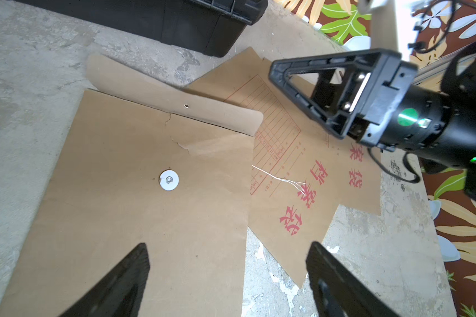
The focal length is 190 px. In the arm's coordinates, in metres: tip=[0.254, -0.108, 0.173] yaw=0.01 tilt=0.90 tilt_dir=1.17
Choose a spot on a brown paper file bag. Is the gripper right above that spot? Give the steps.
Brown paper file bag: pixel (106, 209)
Going straight down, the gripper lands at: (172, 231)
Gap right in the picture ≈ -0.075 m
Gap up in the picture ≈ 0.024 m
Picture right, in the arm's axes = (cos(yaw), sin(yaw)) = (cos(0.01), sin(0.01)) = (1.000, 0.010)
Picture up, in the arm's axes = (-sin(yaw), cos(yaw)) = (-0.010, 1.000)
Move = gap right × picture right + gap up × picture up = -0.075 × (1.000, 0.010) + 0.024 × (-0.010, 1.000) = (-0.075, 0.023) m
Target = tip + move = (0.254, -0.108) + (-0.075, 0.023) = (0.179, -0.085) m
Length of the move = √((-0.075)² + 0.023²) = 0.078 m
Lined up (within 0.02 m)? 0.078 ≥ 0.02, so no
